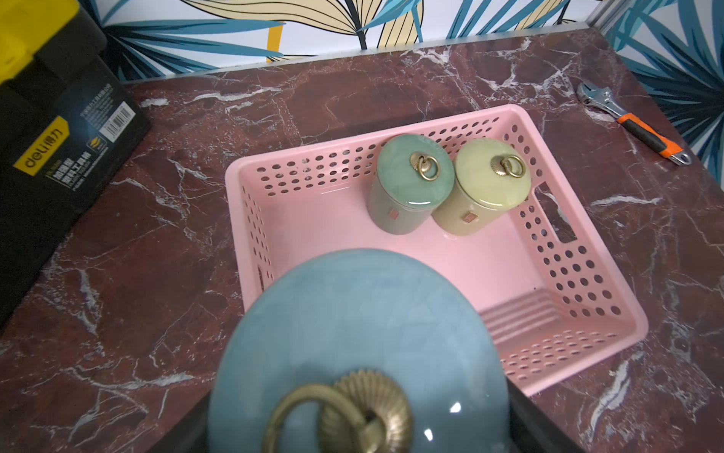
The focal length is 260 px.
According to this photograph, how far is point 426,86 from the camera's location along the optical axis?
0.416 m

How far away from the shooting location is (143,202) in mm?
302

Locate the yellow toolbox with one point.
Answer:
[57, 137]

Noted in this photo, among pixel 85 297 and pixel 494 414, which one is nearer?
pixel 494 414

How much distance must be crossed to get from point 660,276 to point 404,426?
497mm

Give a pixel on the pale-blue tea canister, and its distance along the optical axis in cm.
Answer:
(353, 322), 6.8 cm

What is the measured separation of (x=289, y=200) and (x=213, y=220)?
92 mm

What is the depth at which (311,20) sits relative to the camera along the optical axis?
0.384 meters

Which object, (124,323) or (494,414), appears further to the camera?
(124,323)

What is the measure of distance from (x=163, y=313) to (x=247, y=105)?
26.7 cm

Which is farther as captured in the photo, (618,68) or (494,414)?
(618,68)

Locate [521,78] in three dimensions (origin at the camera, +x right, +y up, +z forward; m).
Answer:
(0.281, 0.244, 0.448)

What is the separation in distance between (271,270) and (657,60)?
2.593 ft

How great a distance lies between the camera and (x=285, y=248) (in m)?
0.300

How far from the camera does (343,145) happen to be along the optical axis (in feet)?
0.867

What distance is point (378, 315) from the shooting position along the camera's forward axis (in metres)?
0.069

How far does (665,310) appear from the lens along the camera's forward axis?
1.100 feet

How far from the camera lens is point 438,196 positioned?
24.8cm

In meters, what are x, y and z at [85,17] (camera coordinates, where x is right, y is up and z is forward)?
(-0.241, 0.171, 0.223)
